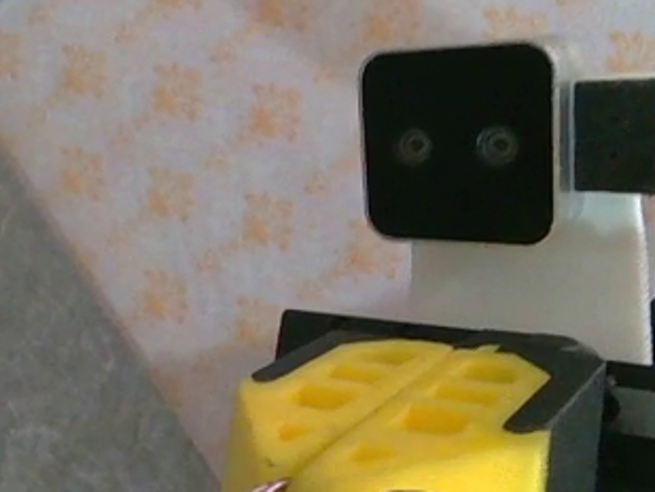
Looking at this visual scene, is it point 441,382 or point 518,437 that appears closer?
point 518,437

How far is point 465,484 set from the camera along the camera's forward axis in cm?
10.9

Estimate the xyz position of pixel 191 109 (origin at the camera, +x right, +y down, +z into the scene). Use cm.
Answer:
(-12.1, -12.1, 72.9)

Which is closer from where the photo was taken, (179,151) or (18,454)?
(18,454)

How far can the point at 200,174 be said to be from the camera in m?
0.74

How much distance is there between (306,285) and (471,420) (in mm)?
606

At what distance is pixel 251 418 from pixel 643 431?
86 mm

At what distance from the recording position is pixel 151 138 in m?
0.74

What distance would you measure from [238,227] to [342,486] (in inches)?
25.16

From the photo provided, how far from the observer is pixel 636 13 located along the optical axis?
63.4cm

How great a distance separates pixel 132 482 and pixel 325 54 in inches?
14.77

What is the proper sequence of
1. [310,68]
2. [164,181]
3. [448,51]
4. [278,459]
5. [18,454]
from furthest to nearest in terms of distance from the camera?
[164,181] > [310,68] > [18,454] > [448,51] > [278,459]

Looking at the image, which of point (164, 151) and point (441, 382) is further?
point (164, 151)

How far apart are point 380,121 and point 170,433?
1.872 ft

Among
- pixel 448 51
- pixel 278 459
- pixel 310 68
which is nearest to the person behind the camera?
pixel 278 459

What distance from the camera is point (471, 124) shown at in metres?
0.17

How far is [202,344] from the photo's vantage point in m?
0.76

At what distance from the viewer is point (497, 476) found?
0.366ft

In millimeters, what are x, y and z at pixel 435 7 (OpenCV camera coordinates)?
(84, -188, 667)

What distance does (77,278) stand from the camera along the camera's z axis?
718mm

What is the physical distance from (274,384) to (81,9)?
68.5 centimetres

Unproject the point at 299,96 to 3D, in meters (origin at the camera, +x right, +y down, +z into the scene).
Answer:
(-0.024, -0.126, 0.704)

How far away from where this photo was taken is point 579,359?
0.15 metres
